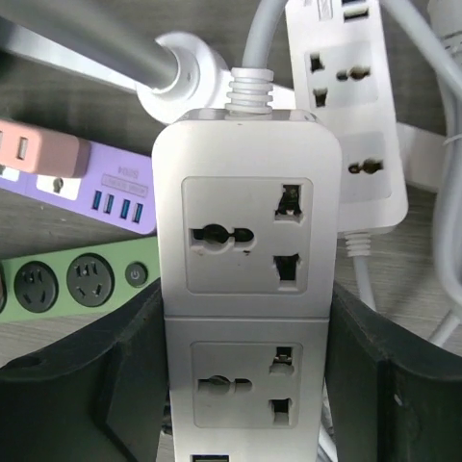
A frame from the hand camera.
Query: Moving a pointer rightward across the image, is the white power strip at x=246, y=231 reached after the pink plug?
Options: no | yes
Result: yes
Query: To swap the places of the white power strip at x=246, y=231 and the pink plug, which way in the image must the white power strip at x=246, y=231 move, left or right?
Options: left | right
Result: left
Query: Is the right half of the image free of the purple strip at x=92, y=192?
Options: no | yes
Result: yes
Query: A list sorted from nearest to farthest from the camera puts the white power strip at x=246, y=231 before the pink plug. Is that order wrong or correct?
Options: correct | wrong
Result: correct
